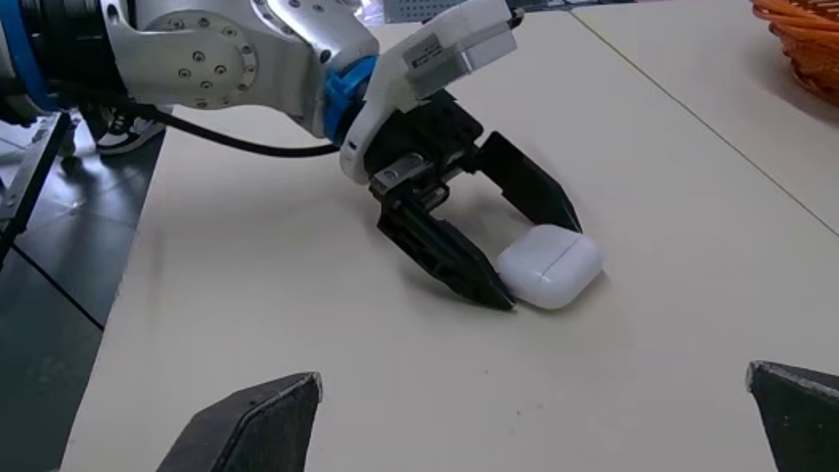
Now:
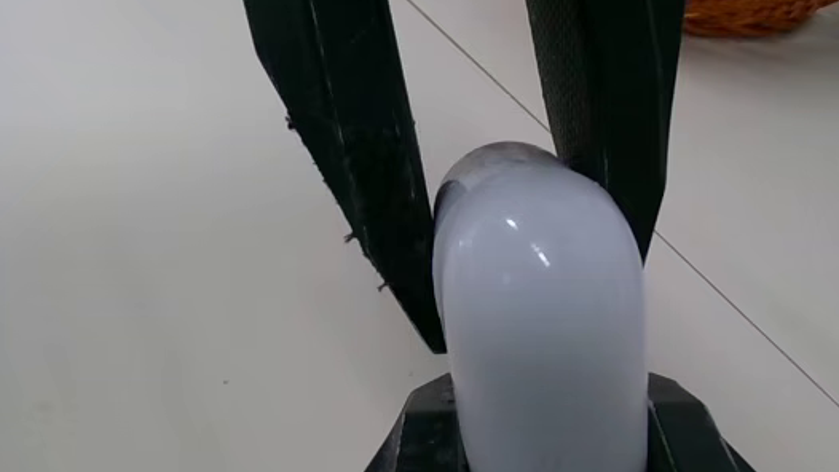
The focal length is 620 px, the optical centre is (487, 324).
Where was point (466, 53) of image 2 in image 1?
[715, 130]
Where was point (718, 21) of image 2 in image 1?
out of view
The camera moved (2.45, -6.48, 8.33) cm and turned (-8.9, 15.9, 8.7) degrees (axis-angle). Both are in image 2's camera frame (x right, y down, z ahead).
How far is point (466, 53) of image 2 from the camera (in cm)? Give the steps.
In image 1: (715, 130)
Lens distortion: small
With the camera's turn undone = (715, 130) rotated by (8.9, -15.9, -8.7) degrees = (503, 12)
Shift in y = 12 - 53 = -41 px
Pixels from centre = 12 - 324 = -312 px
Depth = (focal length * move down - pixels from centre * move ahead) / shift = (620 * (-6.48) - (-312) * 8.33) / (-41) = (-4017.6 - (-2598.96)) / (-41) = -1418.64 / (-41) = 34.6 cm
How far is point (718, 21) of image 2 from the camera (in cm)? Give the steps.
In image 1: out of view, so can't triangulate
Depth by eye ≈ 37.6 cm
